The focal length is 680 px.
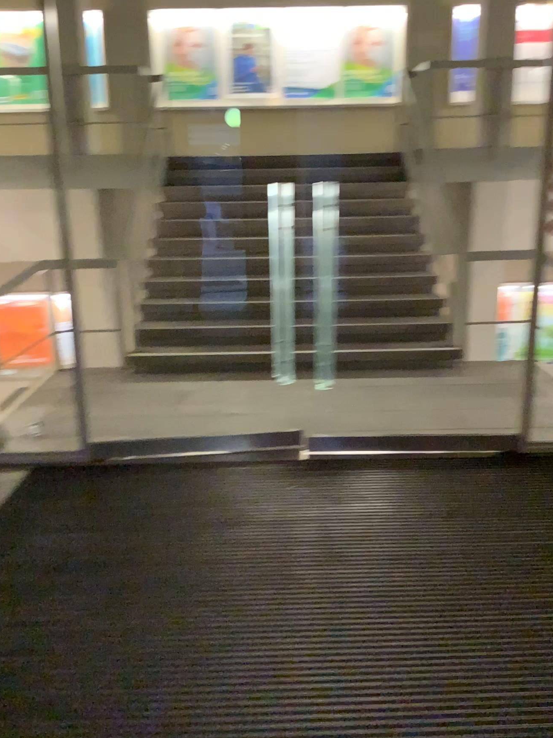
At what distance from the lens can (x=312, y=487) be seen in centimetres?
360

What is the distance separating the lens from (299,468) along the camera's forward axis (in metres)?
3.84

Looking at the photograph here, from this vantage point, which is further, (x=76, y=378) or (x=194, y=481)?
(x=76, y=378)

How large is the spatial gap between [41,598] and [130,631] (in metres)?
0.43

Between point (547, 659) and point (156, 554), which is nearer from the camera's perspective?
point (547, 659)

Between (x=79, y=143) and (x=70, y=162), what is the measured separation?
0.11 metres

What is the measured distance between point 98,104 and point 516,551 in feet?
9.72

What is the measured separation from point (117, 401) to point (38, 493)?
1398 mm

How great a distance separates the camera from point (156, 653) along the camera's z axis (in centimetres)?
234

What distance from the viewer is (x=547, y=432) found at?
3982mm

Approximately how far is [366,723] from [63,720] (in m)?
0.91

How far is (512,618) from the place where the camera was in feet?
8.17

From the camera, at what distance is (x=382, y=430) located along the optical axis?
13.9ft

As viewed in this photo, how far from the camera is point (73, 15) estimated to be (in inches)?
131

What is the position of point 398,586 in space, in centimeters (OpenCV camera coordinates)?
(48, 86, 270)

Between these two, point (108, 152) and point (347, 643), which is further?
point (108, 152)

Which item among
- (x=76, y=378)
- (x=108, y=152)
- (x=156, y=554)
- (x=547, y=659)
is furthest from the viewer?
(x=76, y=378)

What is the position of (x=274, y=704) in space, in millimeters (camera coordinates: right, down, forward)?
(-8, 1032, 2117)

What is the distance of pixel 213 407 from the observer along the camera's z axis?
4.71 metres

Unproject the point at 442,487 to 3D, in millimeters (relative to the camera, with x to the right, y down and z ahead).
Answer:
(870, 618, 3552)

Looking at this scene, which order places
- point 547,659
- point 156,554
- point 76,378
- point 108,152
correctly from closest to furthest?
point 547,659 → point 156,554 → point 108,152 → point 76,378

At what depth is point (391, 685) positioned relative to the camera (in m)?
2.18

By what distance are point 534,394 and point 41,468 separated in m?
3.24
